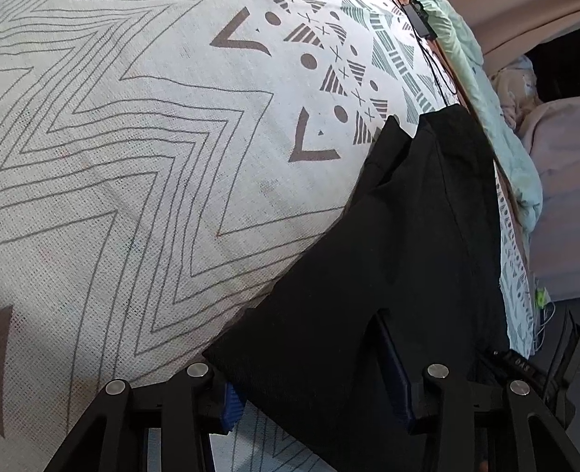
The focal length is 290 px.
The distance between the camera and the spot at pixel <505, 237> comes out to 62.8 centimeters.
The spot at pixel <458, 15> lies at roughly 80.6 centimeters from the camera.
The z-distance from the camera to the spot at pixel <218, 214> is 12.5 centimeters.
